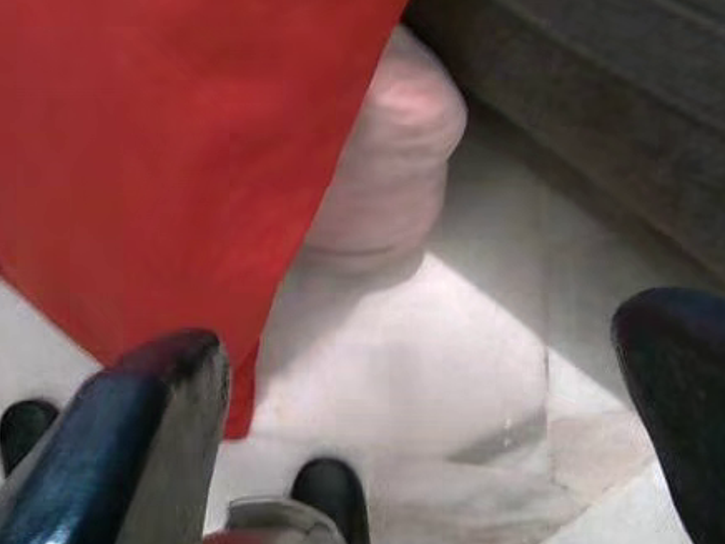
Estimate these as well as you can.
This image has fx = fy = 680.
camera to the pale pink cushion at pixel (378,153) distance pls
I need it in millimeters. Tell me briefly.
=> About 365mm from the camera.
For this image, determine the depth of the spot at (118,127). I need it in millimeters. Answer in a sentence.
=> Its depth is about 287mm.
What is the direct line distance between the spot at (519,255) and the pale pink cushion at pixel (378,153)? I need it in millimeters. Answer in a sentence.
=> I'd say 316mm.
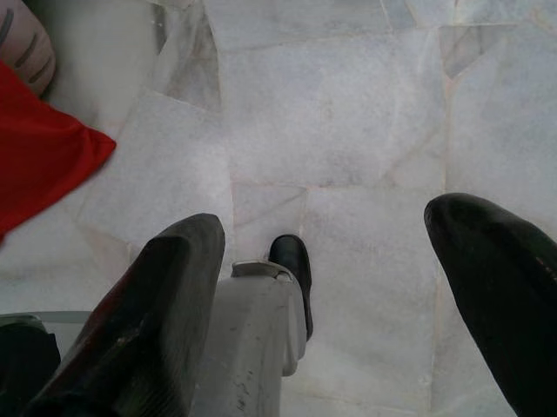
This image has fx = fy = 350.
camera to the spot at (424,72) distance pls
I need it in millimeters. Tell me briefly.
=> About 628mm from the camera.
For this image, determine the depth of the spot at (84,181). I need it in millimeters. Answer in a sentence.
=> Its depth is about 687mm.
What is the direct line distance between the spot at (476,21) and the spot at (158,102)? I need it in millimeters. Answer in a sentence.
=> I'd say 608mm.
